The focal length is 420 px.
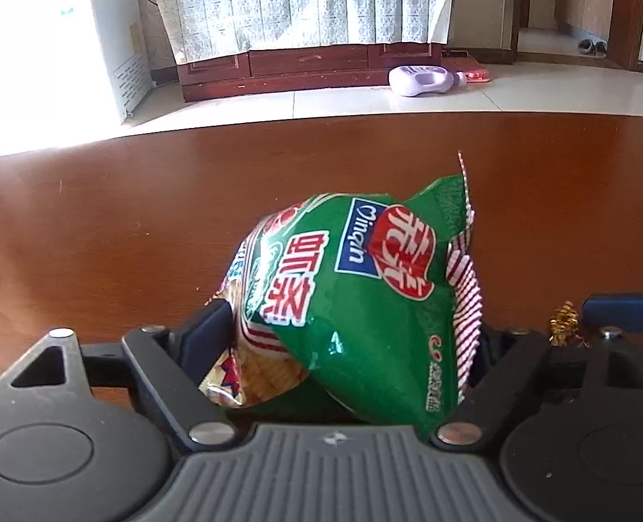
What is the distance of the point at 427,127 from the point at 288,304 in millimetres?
296

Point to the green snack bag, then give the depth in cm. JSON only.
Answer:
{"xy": [360, 301], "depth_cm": 11.0}

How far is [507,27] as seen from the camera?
188.0cm

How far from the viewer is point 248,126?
38.9 cm

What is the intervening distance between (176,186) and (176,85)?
1994 millimetres

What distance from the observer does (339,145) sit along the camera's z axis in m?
0.345

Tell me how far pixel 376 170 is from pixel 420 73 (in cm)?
148.2

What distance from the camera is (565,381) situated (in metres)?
0.083

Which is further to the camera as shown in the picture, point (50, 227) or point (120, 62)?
point (120, 62)

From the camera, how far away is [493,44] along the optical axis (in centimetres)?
195.9

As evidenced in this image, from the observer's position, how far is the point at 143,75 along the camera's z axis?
1820 mm

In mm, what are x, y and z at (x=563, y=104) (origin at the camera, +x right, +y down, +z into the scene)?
(1092, -681, 1563)

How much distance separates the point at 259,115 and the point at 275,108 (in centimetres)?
8.9

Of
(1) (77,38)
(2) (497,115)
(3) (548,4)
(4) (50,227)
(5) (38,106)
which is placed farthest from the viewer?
(3) (548,4)

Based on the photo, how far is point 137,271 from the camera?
242 mm

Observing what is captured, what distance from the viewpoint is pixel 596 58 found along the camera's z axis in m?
2.181

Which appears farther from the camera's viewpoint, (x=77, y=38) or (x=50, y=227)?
(x=77, y=38)

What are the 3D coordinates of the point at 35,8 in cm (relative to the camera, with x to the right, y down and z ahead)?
(-120.2, -98.1, 118.2)
